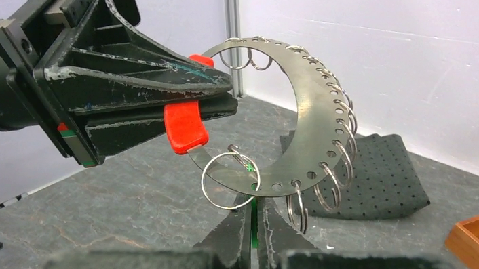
Question: How much further along its pointing direction must the tool tip go to reach the level of the red key seen at x=184, y=129?
Answer: 14 mm

Question: Follow the gripper's pointing line: does it get within 20 mm of the crescent metal plate seen at x=313, y=129?
[a] Yes
[b] No
Answer: b

Question: What lateral offset separates the red key seen at x=184, y=129 from the gripper's fingertips?
[a] 32 mm right
[b] 32 mm left
Answer: b

Question: What is the remaining forward travel for the fingers to reach the crescent metal plate seen at x=313, y=129?
Answer: 17 mm

